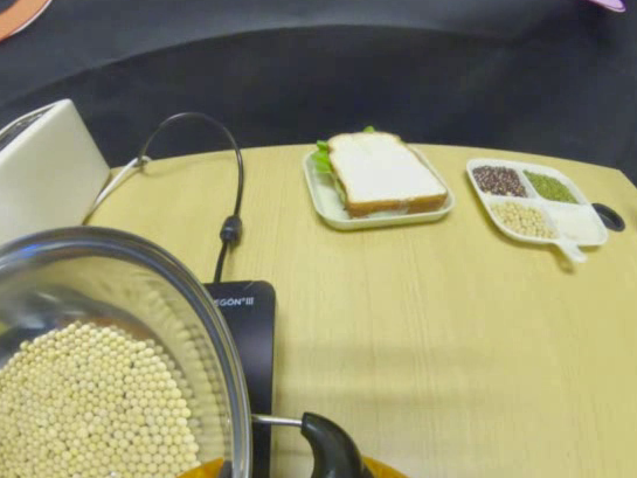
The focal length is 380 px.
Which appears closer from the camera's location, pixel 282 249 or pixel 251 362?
pixel 251 362

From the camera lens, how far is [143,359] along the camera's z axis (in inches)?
7.36

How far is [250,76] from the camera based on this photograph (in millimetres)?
524

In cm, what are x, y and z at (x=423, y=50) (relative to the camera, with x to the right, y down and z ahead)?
(16.7, -34.4, 50.6)

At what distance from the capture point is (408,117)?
59.2cm

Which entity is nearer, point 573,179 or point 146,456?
point 146,456

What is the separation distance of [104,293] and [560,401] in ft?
1.131

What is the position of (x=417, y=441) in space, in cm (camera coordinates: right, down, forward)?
(7.3, 15.3, 21.8)

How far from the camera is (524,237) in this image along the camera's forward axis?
349 millimetres

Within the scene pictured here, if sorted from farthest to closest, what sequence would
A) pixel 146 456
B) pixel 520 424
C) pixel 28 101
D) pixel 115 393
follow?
pixel 28 101
pixel 520 424
pixel 115 393
pixel 146 456

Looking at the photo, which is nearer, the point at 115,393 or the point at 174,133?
the point at 115,393

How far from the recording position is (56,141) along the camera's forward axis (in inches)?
14.15

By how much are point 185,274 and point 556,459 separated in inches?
11.58

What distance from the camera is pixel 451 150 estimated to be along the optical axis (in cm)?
50.6

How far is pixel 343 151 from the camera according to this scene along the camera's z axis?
1.377 feet

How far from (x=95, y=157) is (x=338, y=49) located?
1.276ft

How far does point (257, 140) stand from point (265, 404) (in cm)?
50.5

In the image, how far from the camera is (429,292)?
12.50 inches

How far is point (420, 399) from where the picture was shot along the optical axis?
0.243m

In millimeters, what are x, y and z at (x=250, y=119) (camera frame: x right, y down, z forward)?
(-102, -223, 574)

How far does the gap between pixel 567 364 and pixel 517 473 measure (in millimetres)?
118

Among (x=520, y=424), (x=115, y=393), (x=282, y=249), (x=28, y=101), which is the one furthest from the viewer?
(x=28, y=101)

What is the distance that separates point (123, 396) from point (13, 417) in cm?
9.4
